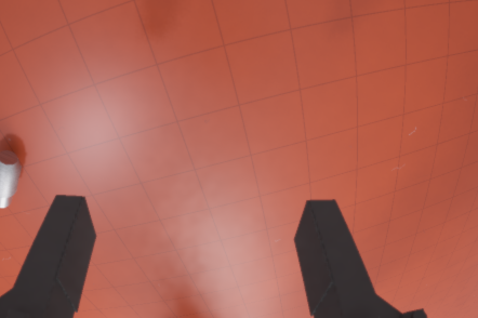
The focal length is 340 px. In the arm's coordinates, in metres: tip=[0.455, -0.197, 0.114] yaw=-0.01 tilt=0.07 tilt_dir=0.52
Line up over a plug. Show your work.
Plug: at (3, 179)
Where the gripper would land: (188, 109)
Error right in the picture ≈ -0.107 m
Error up in the picture ≈ -0.031 m
Picture right, in the arm's axes = (cos(yaw), sin(yaw)) = (cos(-0.01), sin(-0.01)) = (1.000, -0.010)
Picture up, in the arm's axes = (-sin(yaw), cos(yaw)) = (0.010, 1.000)
Move = error right × picture right + error up × picture up = -0.107 × (1.000, -0.010) + (-0.031) × (0.010, 1.000) = (-0.107, -0.030) m
Goal = tip + move = (0.455, -0.197) + (-0.107, -0.030) = (0.348, -0.227) m
Distance to move = √((-0.107)² + (-0.030)²) = 0.111 m
Already lined up (within 0.02 m)? 0.111 ≥ 0.02, so no
